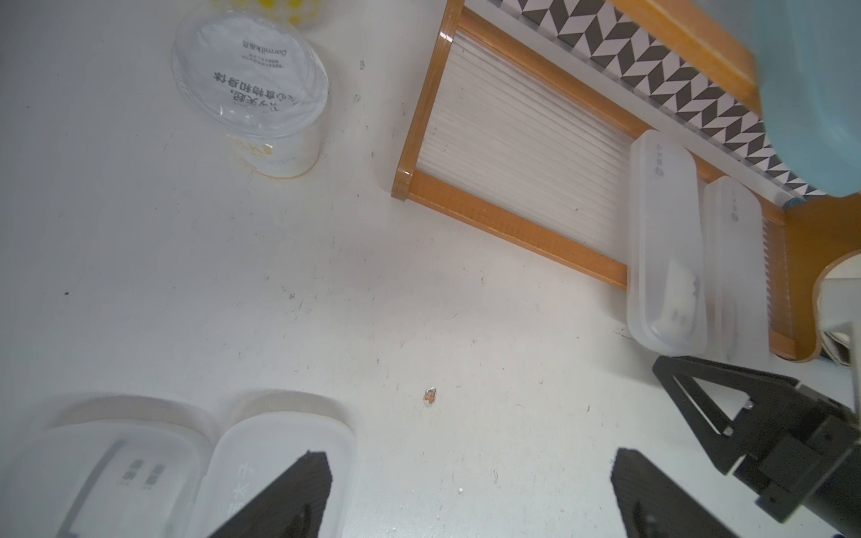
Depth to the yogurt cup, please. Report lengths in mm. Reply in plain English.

It's about 164mm away.

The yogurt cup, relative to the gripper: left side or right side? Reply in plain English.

I'd say left.

